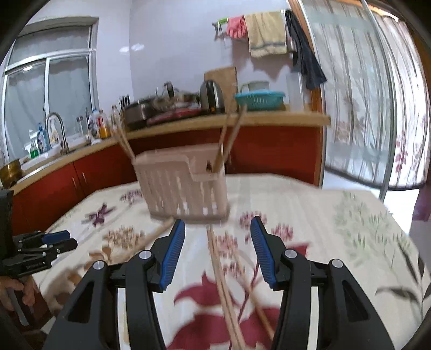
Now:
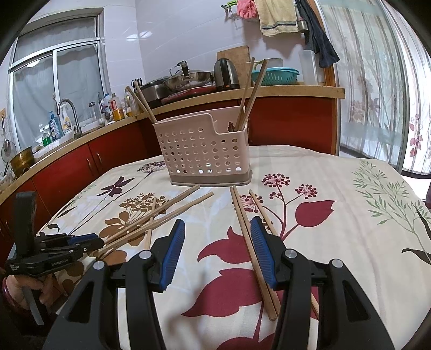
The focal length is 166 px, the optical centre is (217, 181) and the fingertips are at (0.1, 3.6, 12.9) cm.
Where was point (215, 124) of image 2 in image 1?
[193, 164]
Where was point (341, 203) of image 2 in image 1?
[318, 245]
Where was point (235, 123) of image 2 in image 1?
[212, 164]
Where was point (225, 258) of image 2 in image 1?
[199, 303]
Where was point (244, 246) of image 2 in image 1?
[216, 292]
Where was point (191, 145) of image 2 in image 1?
[168, 184]
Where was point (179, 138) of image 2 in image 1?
[157, 176]
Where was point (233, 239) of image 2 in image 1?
[207, 286]
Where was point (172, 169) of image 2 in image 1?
[150, 206]
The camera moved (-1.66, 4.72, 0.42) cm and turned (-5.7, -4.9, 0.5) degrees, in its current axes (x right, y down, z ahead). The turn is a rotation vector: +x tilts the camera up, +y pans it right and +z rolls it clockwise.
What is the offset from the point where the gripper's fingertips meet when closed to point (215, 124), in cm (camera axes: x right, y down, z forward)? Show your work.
Match in image 1: (193, 164)
Lens distortion: too large to triangulate
Depth: about 32.6 cm
Right of the camera: about -0.3 cm
Down from the camera: about -11.7 cm
From the fingertips = (right, down, depth) - fingertips = (-0.3, -11.7, 32.6) - (0.1, 3.6, 12.9) = (-0.4, -15.3, 19.7) cm
Between the fingers? no
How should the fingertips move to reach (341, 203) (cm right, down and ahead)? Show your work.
Match in image 1: (318, 245)
Lens distortion: too large to triangulate
Depth: about 21.3 cm
Right of the camera: about 20.4 cm
Down from the camera: about 3.5 cm
From the fingertips = (right, down, depth) - fingertips = (20.4, 3.5, 21.3) - (0.1, 3.6, 12.9) = (20.3, -0.1, 8.4) cm
Between the fingers? no
